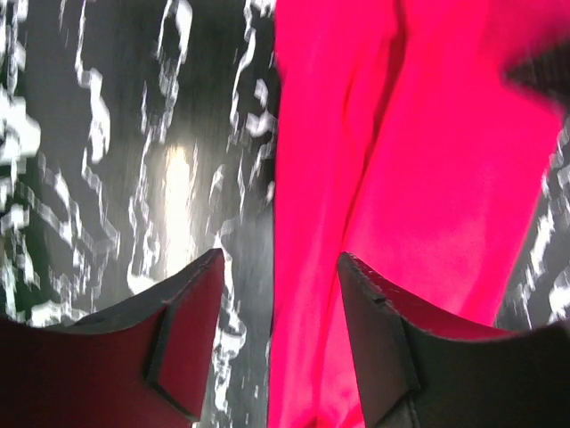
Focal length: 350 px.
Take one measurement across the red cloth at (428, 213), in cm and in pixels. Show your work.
Actual size ≈ 20.0 cm
Opposite edges: (276, 211), (532, 216)
Size in pixels = √((532 - 276)² + (216 - 211)²) = 256 px
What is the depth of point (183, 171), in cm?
24.4
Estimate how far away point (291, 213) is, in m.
0.246
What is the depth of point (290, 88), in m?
0.225
